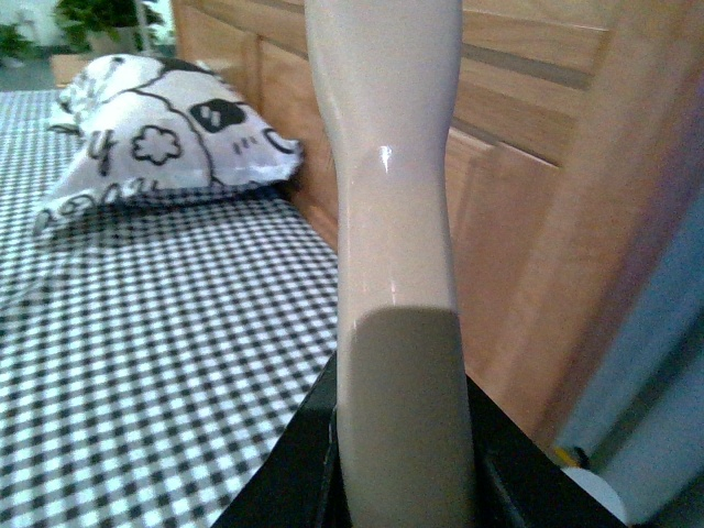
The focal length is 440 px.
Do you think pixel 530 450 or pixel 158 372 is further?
pixel 158 372

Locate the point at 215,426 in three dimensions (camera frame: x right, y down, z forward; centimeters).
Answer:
(-12.9, 14.8, 41.0)

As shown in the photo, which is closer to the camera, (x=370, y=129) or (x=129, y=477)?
(x=370, y=129)

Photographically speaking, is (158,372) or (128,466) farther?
(158,372)

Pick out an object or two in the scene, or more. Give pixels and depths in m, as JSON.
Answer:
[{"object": "beige brush handle", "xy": [391, 187], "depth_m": 0.085}]

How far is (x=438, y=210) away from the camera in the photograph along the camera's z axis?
85 millimetres

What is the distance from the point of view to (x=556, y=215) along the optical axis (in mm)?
360

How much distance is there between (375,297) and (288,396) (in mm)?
395

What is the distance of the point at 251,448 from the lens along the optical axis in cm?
39.6

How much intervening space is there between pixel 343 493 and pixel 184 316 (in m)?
0.501

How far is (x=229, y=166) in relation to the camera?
0.682 meters

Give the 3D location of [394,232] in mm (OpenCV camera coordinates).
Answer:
(8, -7, 81)

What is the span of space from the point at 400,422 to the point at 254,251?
1.987 ft

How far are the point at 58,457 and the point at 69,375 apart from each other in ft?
0.319

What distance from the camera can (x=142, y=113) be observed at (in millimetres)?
650

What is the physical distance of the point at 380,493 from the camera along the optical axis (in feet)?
0.218

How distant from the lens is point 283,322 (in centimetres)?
52.8

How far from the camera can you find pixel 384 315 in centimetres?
7.5
